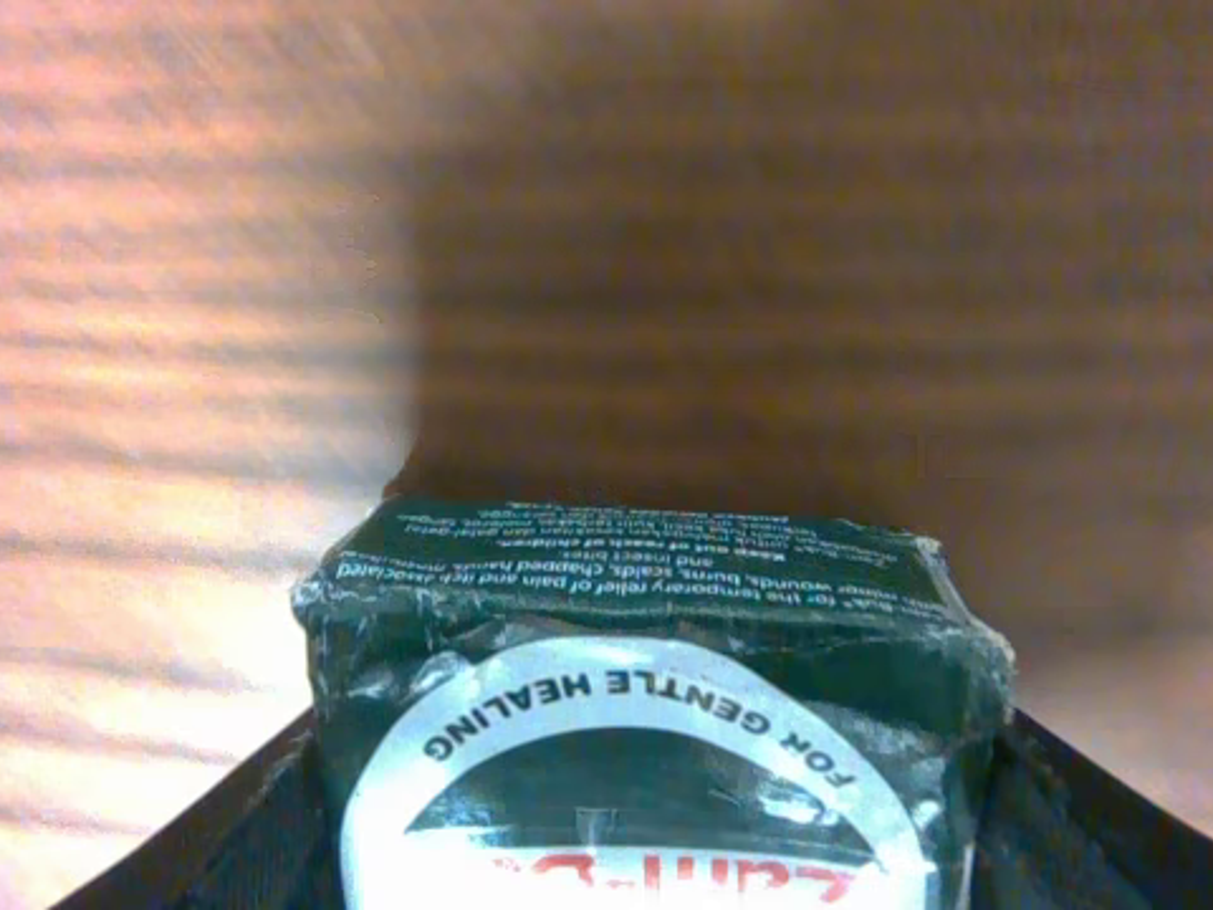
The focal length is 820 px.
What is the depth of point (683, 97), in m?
0.08
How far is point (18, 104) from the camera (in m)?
0.09
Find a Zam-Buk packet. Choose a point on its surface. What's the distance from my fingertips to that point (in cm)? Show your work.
Where the fingertips would meet: at (617, 753), depth ~ 9.5 cm
Zam-Buk packet: at (663, 706), depth ~ 6.8 cm
Ahead = object depth - fingertip depth = 6.8 - 9.5 = -2.7 cm
Right of the fingertips ~ 0.4 cm
Down from the fingertips ~ -1.4 cm
Straight-line distance = sqrt(ahead**2 + right**2 + down**2) = sqrt((-2.7)**2 + 0.4**2 + (-1.4)**2) = 3.1 cm
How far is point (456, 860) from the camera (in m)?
0.07
